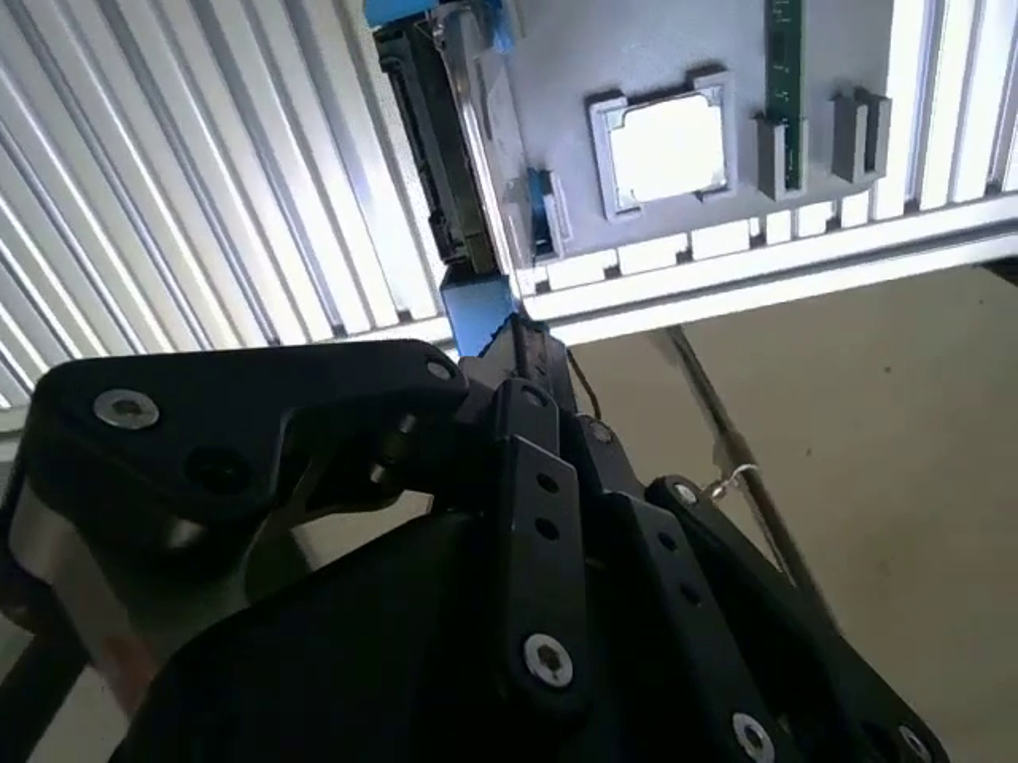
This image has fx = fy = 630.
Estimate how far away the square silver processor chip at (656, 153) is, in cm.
29.0
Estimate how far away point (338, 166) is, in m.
0.317
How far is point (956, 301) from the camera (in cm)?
119.3
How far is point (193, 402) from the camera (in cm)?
7.8
